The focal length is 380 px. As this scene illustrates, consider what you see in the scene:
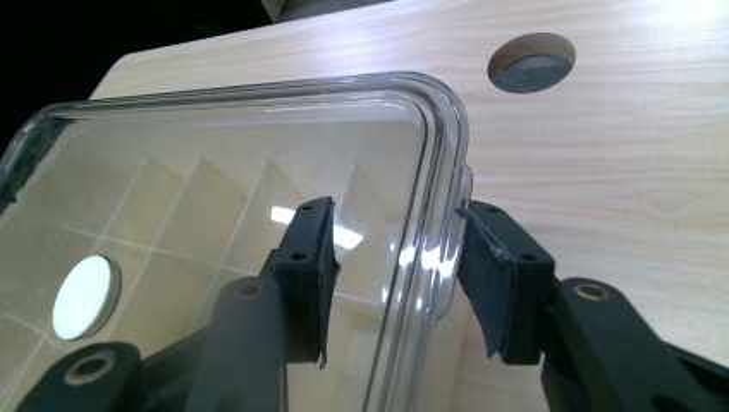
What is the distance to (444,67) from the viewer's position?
25.4 cm

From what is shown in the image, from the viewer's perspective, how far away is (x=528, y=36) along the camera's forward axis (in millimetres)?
238

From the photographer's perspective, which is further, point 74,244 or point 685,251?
point 74,244

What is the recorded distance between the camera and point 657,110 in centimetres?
18.3

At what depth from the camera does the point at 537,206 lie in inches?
7.30

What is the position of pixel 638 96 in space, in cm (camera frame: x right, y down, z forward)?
(14.1, -5.6, 19.0)

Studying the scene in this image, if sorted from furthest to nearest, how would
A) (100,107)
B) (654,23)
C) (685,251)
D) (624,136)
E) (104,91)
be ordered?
(104,91)
(100,107)
(654,23)
(624,136)
(685,251)

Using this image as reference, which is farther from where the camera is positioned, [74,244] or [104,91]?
[104,91]

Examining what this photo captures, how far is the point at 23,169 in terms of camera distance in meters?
0.24

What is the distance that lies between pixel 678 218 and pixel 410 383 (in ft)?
0.49

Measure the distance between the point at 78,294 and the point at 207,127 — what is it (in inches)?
4.04

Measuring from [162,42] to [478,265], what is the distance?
1.20m

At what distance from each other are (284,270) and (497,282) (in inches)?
1.72

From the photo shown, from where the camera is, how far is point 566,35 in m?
0.23

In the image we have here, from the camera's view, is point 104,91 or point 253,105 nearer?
point 253,105

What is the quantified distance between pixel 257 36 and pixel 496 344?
15.47 inches

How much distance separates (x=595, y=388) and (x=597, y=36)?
0.751ft

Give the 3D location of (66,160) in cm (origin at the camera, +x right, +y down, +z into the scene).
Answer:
(-20.1, -3.0, 25.0)

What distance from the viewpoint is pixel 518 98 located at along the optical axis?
0.22m

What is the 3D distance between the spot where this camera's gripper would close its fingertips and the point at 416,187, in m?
0.02

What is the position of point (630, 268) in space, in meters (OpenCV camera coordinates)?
(0.113, 0.027, 0.157)

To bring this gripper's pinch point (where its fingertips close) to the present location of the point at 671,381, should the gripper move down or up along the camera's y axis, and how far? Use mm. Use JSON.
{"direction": "down", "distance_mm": 17}

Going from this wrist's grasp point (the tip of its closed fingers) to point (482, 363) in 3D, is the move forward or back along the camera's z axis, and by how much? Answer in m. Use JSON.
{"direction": "forward", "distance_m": 0.051}

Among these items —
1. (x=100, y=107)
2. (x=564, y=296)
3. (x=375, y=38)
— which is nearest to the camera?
(x=564, y=296)

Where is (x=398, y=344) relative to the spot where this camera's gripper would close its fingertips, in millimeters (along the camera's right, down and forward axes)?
(-1, 25, -26)

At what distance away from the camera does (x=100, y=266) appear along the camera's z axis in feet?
0.53

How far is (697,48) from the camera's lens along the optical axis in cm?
18.8
